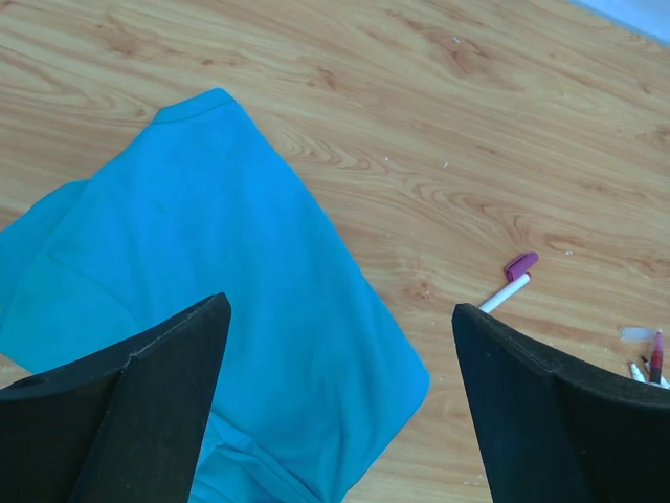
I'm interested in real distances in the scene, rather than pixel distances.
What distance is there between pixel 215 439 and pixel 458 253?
0.265 m

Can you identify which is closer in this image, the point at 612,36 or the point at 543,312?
the point at 543,312

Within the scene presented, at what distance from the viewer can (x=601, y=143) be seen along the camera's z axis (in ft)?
1.608

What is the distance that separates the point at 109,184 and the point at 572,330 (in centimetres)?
43.5

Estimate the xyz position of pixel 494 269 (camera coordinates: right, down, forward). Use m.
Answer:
(0.151, 0.014, 0.404)

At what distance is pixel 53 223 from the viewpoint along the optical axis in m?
0.270

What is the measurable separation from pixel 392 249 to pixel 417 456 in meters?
0.177

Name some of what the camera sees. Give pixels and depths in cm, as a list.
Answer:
- purple cap (520, 265): 40.2 cm
- teal cloth (210, 263): 30.0 cm
- white pen (503, 297): 39.0 cm

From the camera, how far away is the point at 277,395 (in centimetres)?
30.0

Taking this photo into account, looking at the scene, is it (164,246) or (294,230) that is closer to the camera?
(164,246)

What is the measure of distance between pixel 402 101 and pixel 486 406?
0.369 metres

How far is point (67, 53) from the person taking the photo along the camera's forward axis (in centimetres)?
33.7

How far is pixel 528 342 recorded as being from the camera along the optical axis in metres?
0.101

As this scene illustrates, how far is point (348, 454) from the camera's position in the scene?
11.55 inches

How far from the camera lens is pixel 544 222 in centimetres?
43.6

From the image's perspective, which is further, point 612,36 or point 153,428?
point 612,36

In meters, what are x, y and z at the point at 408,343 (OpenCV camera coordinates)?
(0.057, 0.074, 0.344)

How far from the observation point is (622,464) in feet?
0.192
